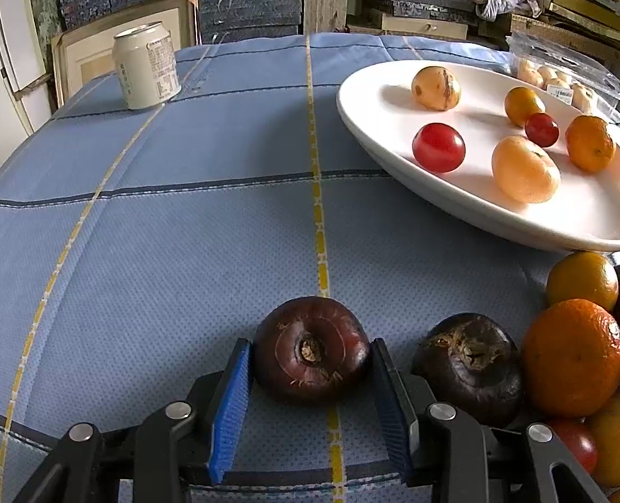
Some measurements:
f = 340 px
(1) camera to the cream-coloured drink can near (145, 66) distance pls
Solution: Roughly 27.1 centimetres
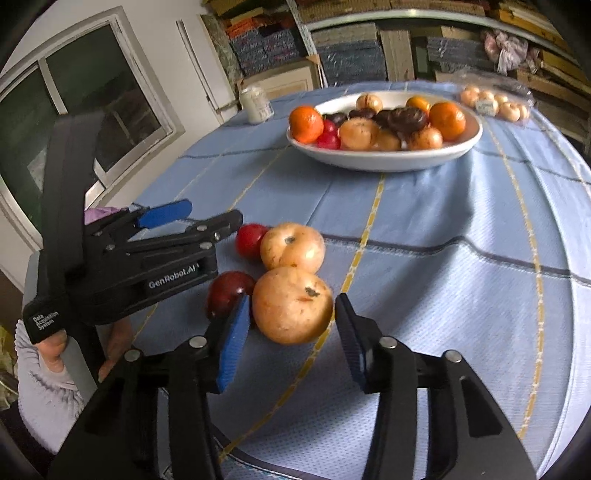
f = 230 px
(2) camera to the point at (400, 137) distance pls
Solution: Roughly 19.8 centimetres
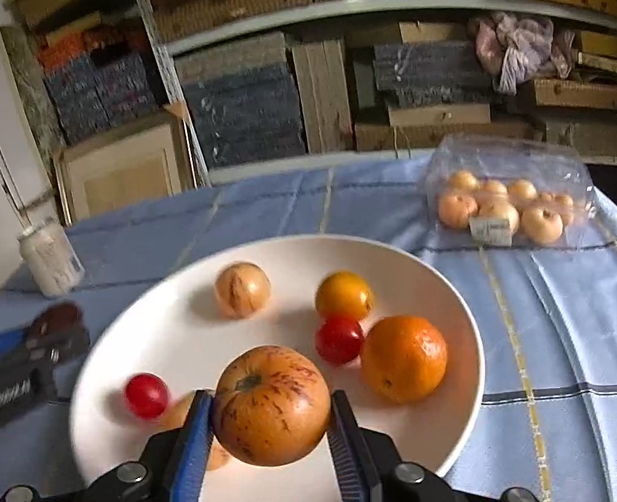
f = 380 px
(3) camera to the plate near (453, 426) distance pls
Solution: Roughly 15.5 centimetres
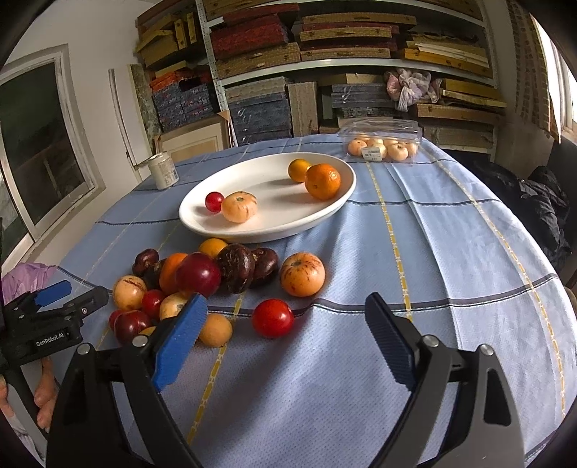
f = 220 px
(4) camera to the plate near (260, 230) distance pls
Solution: Roughly 21.3 centimetres
